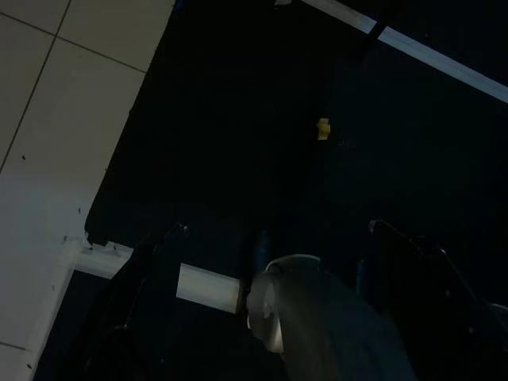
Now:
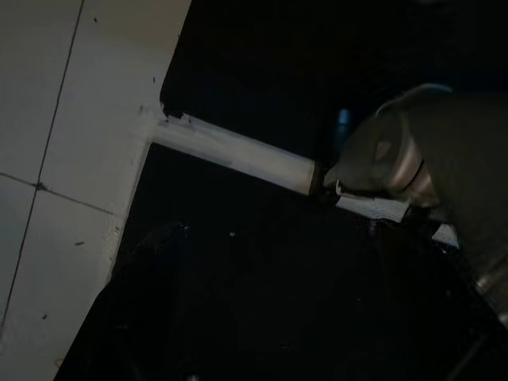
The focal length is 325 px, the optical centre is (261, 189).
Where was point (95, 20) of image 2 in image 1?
[23, 157]
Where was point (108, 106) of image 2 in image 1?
[30, 236]
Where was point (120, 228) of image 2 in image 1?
[33, 366]
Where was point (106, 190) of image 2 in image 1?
[20, 323]
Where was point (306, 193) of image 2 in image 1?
[233, 311]
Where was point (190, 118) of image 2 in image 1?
[115, 245]
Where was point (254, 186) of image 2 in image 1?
[180, 308]
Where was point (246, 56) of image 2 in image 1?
[169, 187]
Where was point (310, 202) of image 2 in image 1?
[237, 320]
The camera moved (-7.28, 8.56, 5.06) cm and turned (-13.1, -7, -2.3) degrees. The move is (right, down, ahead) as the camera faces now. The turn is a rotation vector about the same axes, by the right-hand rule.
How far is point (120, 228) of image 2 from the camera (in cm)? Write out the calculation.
In image 1: (33, 366)
Lens distortion: small
Without the rotation = (33, 366) rotated by (13.1, 7, 2.3) degrees = (99, 264)
Disparity in y = 264 - 228 = 36 px
Pixels from centre = 264 - 189 = 75 px
Depth = (focal length × move down - pixels from centre × move ahead) / disparity = (325 × 8.56 - 75 × 5.06) / 36 = (2782 - 379.5) / 36 = 2402.5 / 36 = 66.7 cm
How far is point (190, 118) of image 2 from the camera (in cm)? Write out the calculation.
In image 1: (115, 245)
Lens distortion: small
Without the rotation = (115, 245) rotated by (13.1, 7, 2.3) degrees = (161, 164)
Disparity in y = 164 - 118 = 46 px
Pixels from centre = 164 - 189 = -25 px
Depth = (focal length × move down - pixels from centre × move ahead) / disparity = (325 × 8.56 - (-25) × 5.06) / 46 = (2782 - (-126.5)) / 46 = 2908.5 / 46 = 63.2 cm
